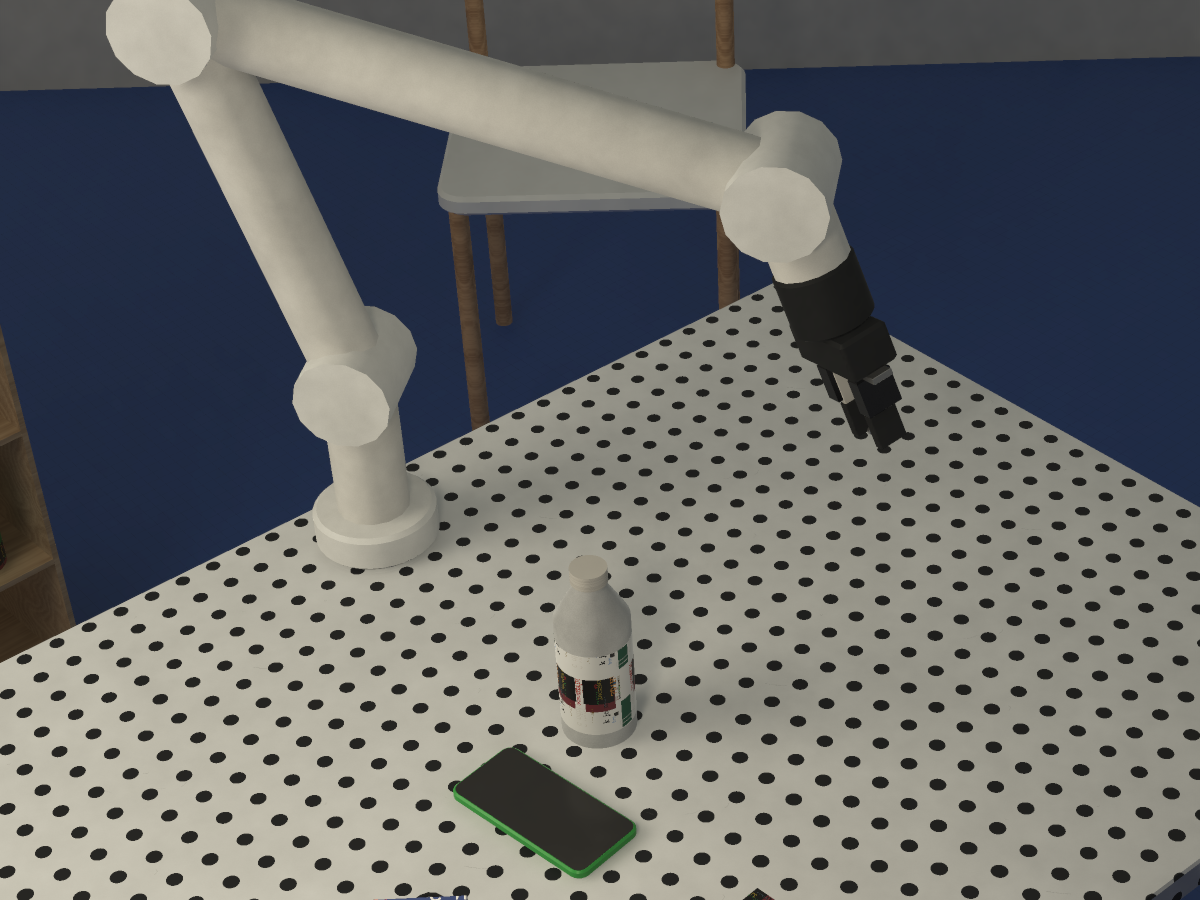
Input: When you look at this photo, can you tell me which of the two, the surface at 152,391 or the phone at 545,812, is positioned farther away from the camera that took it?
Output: The surface at 152,391
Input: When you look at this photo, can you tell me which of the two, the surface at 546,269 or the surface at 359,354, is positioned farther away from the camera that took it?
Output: The surface at 546,269
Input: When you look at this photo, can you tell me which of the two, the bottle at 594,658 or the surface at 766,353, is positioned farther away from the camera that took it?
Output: The surface at 766,353
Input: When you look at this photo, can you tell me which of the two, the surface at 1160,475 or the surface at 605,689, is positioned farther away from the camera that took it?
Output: The surface at 1160,475
